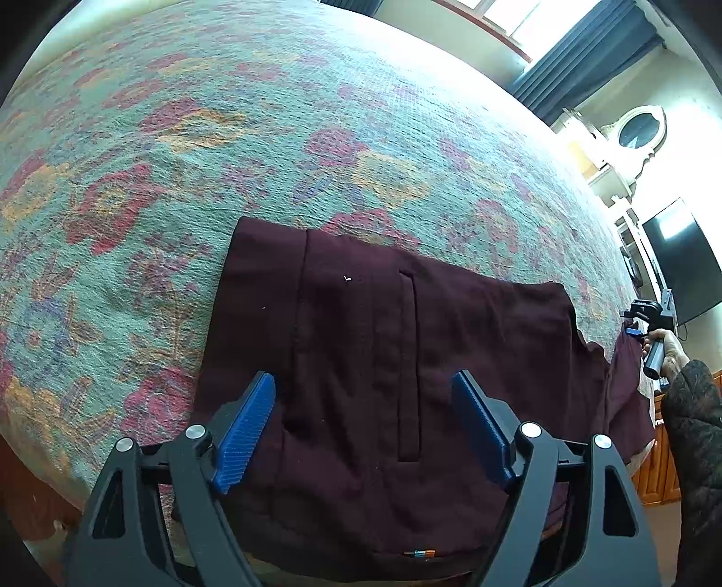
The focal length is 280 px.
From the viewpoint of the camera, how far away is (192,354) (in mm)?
119

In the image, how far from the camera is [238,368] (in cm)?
11.5

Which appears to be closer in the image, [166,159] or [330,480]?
[330,480]

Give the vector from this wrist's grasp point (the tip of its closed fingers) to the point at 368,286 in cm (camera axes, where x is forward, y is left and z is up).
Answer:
(2.2, -0.3, 4.4)

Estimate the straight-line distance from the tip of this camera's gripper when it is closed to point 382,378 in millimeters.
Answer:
12

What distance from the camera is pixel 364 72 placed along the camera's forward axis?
1.105ft

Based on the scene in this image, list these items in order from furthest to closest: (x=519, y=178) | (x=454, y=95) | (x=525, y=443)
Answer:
(x=454, y=95)
(x=519, y=178)
(x=525, y=443)

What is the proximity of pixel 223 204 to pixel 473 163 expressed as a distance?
12.45 inches

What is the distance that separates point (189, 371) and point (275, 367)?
1.83 inches

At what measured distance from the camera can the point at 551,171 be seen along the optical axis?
0.550 m

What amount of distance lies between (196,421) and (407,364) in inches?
4.38

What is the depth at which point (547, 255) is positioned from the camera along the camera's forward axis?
30.9 cm

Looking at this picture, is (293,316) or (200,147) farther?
(200,147)

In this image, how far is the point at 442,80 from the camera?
19.48 inches

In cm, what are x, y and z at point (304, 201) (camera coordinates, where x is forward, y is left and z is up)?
(18.1, 4.1, 7.1)

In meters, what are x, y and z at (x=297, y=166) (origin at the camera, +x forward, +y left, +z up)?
(0.194, 0.052, 0.106)

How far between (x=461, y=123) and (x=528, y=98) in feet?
9.332

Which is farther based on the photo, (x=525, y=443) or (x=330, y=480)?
(x=330, y=480)

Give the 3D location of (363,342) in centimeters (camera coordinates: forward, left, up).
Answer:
(14.0, 0.0, -2.0)

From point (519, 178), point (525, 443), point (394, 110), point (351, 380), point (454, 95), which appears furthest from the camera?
point (454, 95)

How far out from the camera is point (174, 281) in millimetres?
126

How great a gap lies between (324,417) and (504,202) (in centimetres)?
33.3

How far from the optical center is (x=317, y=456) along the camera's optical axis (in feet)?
0.366

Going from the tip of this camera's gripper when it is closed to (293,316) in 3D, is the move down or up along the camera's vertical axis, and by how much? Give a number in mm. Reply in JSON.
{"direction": "up", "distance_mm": 28}

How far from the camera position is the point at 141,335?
0.357ft

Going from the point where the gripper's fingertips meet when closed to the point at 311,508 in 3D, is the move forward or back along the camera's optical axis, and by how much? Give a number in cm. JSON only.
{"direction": "back", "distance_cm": 3.2}

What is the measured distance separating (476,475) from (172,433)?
0.171 m
